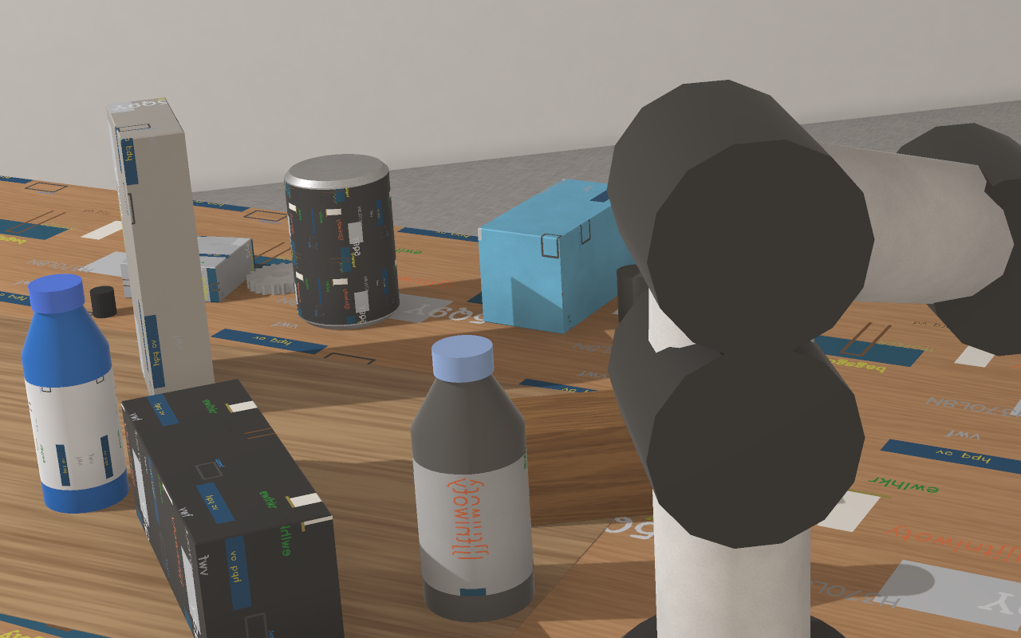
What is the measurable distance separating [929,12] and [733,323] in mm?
4123

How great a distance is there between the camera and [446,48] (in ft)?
14.644

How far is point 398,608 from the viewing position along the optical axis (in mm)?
975

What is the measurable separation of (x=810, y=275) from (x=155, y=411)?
448mm

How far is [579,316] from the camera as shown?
1.335m

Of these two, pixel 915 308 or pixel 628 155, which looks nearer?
pixel 628 155

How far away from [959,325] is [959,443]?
250 millimetres

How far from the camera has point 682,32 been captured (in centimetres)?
456.7

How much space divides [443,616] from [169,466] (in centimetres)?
16.1

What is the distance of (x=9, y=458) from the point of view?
1.176 meters

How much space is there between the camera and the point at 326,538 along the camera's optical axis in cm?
92.2

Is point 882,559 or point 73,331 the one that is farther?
point 73,331

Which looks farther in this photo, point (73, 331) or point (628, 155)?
point (73, 331)

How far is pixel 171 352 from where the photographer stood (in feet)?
3.942

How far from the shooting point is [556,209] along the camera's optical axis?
4.442 feet

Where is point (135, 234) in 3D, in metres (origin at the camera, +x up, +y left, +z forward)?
(0.052, 0.230, 1.170)

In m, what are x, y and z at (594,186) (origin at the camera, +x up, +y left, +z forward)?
(0.098, -0.062, 1.401)
